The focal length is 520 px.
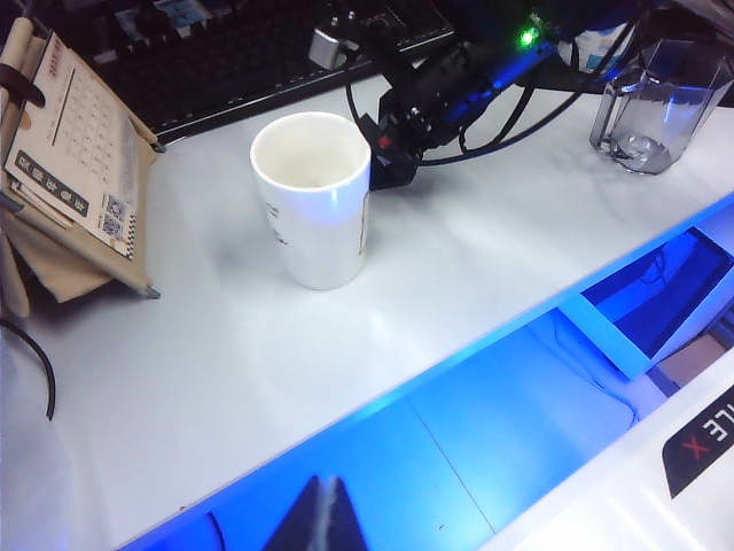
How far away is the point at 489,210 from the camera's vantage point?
1.617ft

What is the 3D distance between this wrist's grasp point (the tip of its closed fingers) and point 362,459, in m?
1.059

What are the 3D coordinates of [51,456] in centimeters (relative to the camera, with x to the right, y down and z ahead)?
(-22.1, 12.2, 35.5)

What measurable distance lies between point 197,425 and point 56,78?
0.957 feet

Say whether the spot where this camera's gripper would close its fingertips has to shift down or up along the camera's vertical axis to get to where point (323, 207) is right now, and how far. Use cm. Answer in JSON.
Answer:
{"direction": "up", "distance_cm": 8.5}

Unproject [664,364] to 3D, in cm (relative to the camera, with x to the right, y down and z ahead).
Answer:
(66.6, 20.2, 121.1)

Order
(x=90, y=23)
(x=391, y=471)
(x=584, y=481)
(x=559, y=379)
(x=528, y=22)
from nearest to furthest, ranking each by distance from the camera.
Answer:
(x=528, y=22), (x=584, y=481), (x=90, y=23), (x=391, y=471), (x=559, y=379)

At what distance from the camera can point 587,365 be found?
1219mm

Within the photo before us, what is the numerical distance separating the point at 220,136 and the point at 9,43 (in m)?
0.208

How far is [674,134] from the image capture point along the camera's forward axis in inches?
18.87

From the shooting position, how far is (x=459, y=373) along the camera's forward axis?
3.984ft

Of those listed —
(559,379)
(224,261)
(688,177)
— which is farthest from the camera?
(559,379)

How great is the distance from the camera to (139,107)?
53.3cm

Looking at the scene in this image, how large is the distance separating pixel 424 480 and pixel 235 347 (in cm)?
78.2

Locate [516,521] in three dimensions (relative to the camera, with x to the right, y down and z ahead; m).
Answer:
(0.099, 0.174, 0.372)

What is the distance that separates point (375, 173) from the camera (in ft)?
1.426

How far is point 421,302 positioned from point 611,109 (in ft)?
0.838

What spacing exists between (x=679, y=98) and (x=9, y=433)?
582 mm

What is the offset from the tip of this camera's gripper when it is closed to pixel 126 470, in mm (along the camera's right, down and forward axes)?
(-160, 92, 259)

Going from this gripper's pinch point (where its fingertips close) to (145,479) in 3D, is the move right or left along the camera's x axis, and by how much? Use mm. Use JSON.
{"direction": "left", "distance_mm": 146}

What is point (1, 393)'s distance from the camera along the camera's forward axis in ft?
1.218

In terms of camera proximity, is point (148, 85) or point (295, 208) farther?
point (148, 85)

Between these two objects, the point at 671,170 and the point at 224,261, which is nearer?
the point at 224,261

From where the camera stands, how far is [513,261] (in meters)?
0.457

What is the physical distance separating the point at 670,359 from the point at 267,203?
1168mm

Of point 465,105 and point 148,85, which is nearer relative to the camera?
point 465,105

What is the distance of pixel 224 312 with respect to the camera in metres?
0.428
